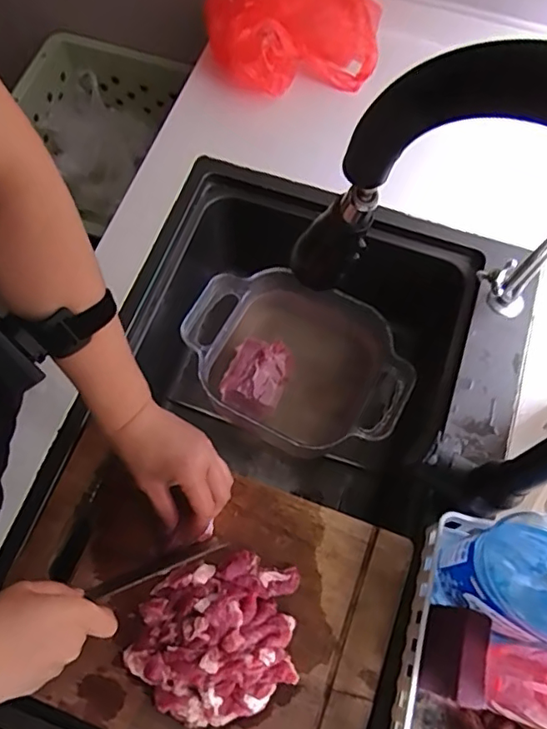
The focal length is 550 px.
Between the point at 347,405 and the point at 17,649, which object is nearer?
the point at 17,649

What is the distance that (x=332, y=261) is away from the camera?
41.0 cm

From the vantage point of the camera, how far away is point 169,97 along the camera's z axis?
3.475 feet

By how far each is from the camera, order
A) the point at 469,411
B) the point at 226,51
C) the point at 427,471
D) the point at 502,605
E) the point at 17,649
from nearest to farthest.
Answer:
1. the point at 17,649
2. the point at 502,605
3. the point at 427,471
4. the point at 469,411
5. the point at 226,51

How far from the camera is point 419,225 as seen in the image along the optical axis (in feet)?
2.386

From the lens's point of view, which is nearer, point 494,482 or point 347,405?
point 494,482

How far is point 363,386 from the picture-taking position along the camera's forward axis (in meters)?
0.835

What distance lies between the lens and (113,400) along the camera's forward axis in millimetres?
453

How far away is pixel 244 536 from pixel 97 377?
0.223 m

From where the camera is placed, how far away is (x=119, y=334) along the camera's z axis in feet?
1.519

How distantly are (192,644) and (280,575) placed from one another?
0.338 ft

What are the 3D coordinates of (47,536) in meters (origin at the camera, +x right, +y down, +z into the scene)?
(-0.229, 0.176, 0.535)

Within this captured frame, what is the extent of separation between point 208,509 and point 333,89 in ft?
2.066

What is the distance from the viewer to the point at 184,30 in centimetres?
100.5

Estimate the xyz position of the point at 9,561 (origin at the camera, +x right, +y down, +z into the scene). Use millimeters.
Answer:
(-261, 196, 520)

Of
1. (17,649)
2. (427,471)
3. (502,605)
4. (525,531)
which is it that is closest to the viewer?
(17,649)

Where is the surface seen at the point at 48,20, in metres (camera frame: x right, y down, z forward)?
(-0.413, -0.624, 1.038)

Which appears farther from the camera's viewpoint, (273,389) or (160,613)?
(273,389)

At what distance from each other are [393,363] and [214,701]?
1.535 feet

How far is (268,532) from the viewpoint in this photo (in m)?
0.548

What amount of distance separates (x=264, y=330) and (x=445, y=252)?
288mm

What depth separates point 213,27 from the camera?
2.516 ft

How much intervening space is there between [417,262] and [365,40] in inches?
11.52
